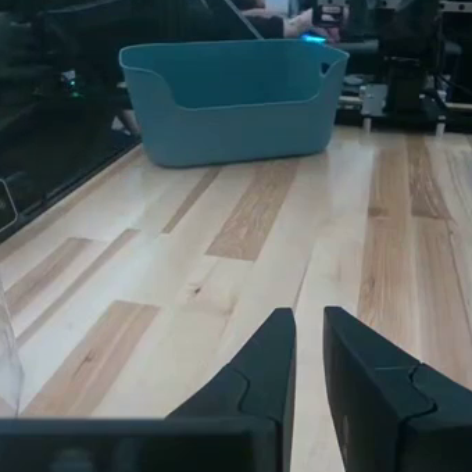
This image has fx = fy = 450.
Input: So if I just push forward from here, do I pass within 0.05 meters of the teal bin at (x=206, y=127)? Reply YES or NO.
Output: NO
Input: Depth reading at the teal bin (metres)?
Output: approximately 0.523 meters
